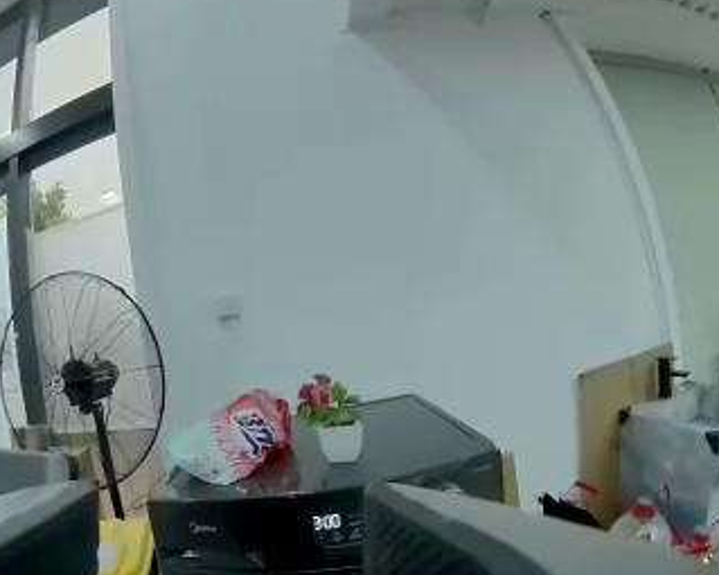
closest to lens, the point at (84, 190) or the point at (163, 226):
the point at (163, 226)
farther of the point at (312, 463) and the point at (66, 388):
the point at (66, 388)
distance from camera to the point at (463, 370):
1.3 m
